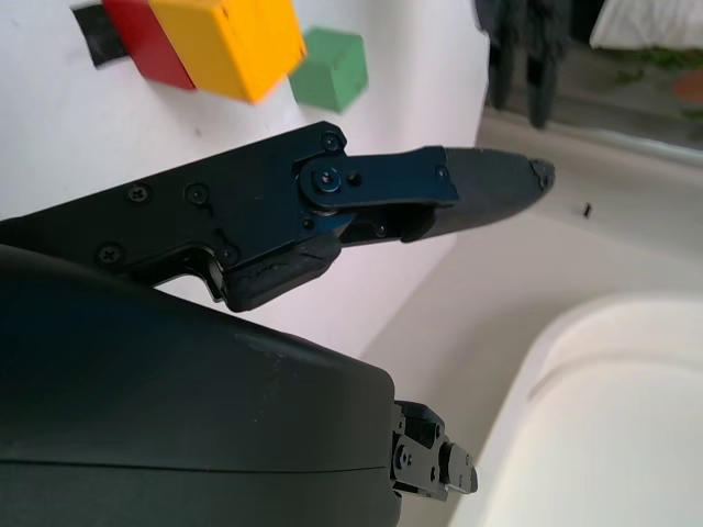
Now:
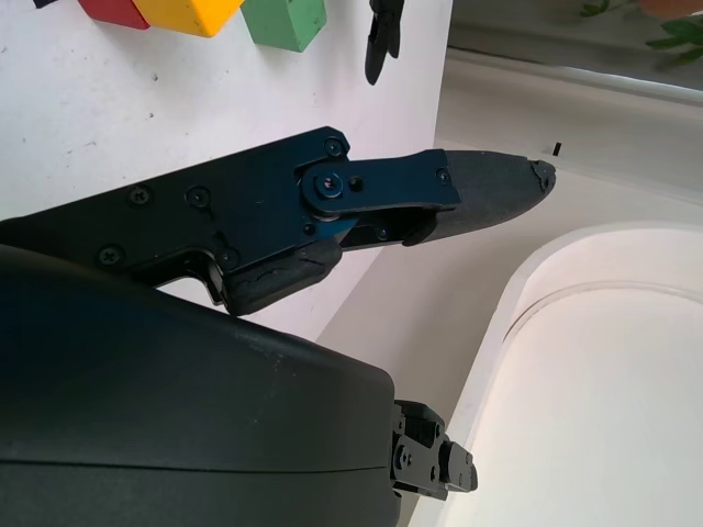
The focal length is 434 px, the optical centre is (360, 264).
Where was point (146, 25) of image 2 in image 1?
[194, 87]
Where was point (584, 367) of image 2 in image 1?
[611, 442]
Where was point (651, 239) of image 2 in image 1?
[687, 312]
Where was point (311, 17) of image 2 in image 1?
[353, 81]
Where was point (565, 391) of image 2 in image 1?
[589, 467]
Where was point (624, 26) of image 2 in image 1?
[660, 95]
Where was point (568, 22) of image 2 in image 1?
[603, 88]
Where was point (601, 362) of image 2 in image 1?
[630, 439]
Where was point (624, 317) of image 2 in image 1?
[656, 392]
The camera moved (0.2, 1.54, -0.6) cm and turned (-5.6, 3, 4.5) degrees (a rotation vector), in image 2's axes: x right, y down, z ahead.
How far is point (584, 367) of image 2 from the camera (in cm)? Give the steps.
In image 1: (611, 442)
Lens distortion: small
With the camera's turn undone = (611, 442) rotated by (5.6, -3, -4.5) degrees = (585, 372)
Parallax in y = 372 - 367 = 5 px, too small to triangulate
Depth ~ 104.9 cm
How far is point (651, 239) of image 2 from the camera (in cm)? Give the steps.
In image 1: (687, 312)
Lens distortion: small
With the camera's turn undone = (687, 312) rotated by (5.6, -3, -4.5) degrees = (653, 245)
Parallax in y = 245 - 239 = 6 px, too small to triangulate
Depth ~ 111.4 cm
